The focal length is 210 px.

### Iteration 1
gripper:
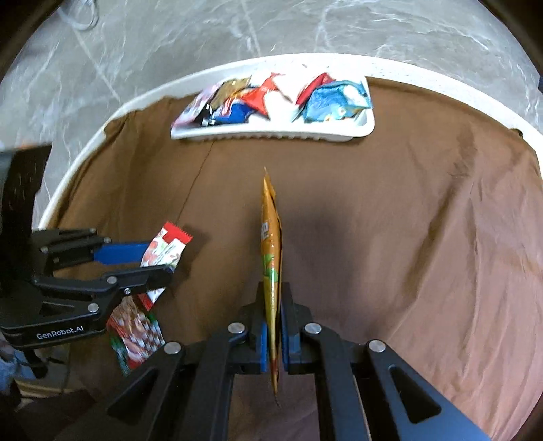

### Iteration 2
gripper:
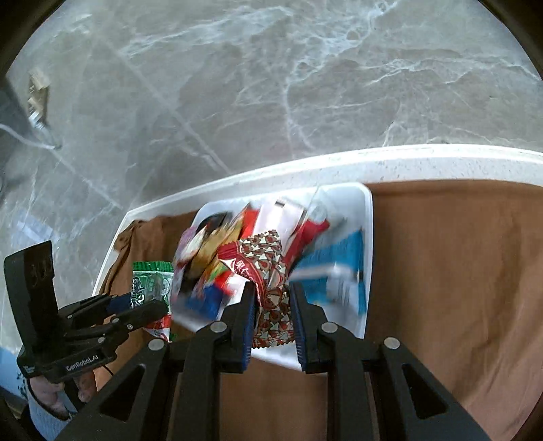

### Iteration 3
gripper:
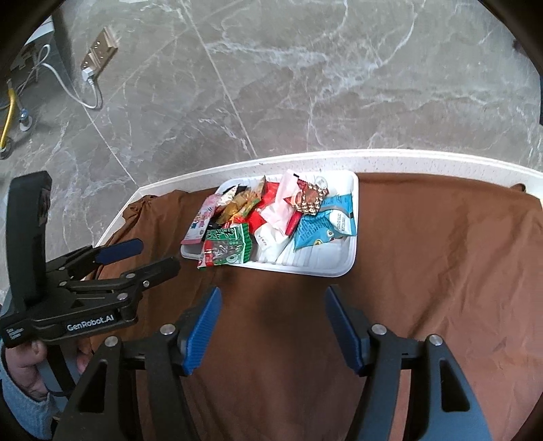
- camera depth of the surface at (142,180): 0.532 m
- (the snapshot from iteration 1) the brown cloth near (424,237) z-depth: 0.144 m
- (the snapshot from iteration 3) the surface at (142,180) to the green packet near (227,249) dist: 0.459 m
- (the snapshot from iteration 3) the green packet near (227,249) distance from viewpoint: 0.276 m
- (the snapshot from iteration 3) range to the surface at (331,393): 0.158 m
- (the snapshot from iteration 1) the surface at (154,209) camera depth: 0.223 m
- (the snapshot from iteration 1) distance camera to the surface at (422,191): 0.162 m
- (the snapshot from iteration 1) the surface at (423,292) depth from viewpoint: 0.124 m
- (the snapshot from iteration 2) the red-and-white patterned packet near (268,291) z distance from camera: 0.111 m
